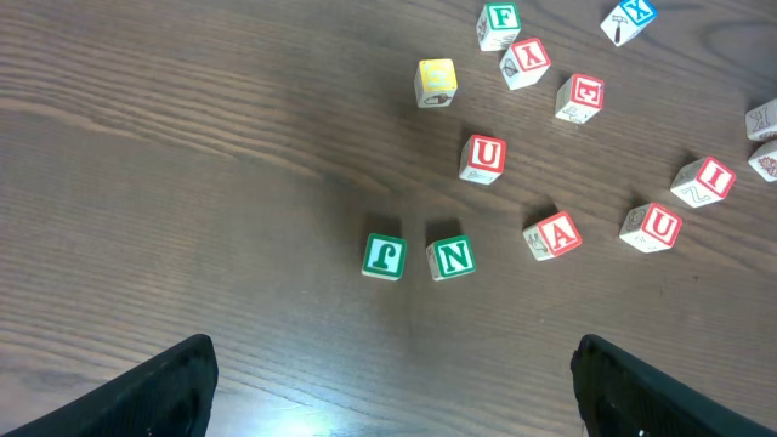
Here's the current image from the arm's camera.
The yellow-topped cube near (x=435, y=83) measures 36 mm across.
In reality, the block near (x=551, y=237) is 40 mm wide.
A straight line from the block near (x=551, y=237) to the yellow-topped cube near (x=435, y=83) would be 165 mm long.
